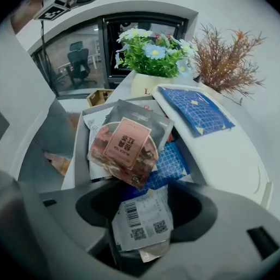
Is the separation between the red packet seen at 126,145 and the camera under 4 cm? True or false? False
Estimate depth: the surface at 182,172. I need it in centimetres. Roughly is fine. It's about 10 cm away.
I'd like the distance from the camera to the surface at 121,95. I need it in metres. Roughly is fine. Its depth is about 0.24 m.
